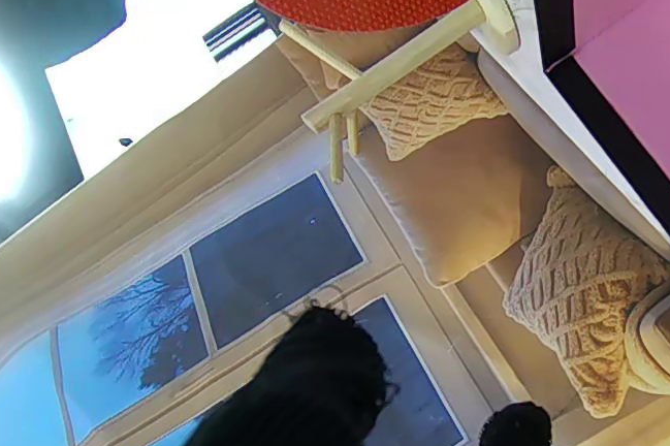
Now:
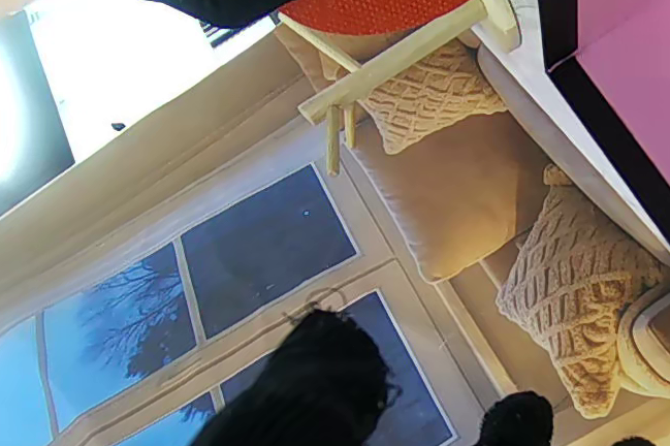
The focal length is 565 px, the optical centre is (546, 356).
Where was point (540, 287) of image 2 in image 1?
[546, 288]
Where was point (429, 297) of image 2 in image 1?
[437, 302]
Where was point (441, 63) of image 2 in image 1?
[441, 68]
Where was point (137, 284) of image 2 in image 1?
[148, 296]
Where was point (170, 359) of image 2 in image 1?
[183, 370]
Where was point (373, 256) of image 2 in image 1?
[379, 262]
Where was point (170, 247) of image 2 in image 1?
[180, 259]
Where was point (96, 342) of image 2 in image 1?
[109, 355]
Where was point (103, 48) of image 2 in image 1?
[109, 65]
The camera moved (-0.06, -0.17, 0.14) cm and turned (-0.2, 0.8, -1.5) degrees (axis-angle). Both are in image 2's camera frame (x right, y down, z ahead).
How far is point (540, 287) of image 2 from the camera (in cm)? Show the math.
Match in image 1: (546, 288)
Lens distortion: small
Without the rotation = (546, 288) rotated by (0.2, -0.8, 1.5) degrees = (540, 286)
Parallax in y = 286 - 287 = -1 px, too small to triangulate
Depth ~ 62.7 cm
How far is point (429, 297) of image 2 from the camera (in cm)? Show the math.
Match in image 1: (437, 302)
Lens distortion: small
Without the rotation = (437, 302) rotated by (0.2, -0.8, 1.5) degrees = (430, 297)
Parallax in x = 430 - 429 = 1 px, too small to triangulate
Depth ~ 65.1 cm
